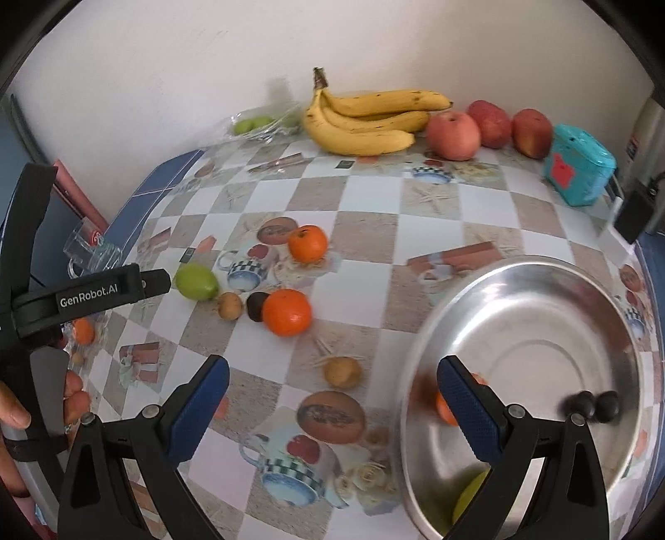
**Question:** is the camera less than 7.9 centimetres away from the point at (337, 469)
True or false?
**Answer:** False

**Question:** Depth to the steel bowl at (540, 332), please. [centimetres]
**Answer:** 15.5 centimetres

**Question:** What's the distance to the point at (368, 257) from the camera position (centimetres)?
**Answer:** 23.2 centimetres

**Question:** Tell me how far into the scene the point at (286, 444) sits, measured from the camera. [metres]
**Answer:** 0.163 metres

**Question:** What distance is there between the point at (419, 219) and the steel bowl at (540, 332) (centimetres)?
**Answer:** 16.0 centimetres

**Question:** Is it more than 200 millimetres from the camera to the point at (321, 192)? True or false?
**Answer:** True

